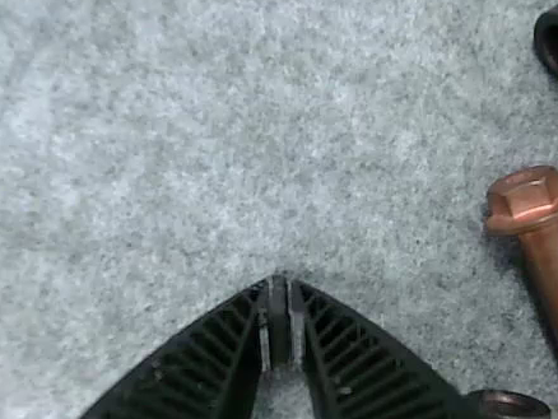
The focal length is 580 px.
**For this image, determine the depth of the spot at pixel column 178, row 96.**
Maybe 12 centimeters.

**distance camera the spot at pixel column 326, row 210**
It's roughly 12 centimeters from the lens.

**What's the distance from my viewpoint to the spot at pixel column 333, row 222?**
Maybe 12 centimeters.

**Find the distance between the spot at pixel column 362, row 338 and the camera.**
10 centimeters.

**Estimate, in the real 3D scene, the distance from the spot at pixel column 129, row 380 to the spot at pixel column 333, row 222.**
Best guess: 5 centimeters.

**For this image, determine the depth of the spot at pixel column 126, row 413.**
9 centimeters from the camera.

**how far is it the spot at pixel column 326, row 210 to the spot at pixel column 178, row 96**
Around 4 centimeters, point to point.

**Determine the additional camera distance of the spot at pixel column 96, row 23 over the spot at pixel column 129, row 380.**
by 2 centimeters

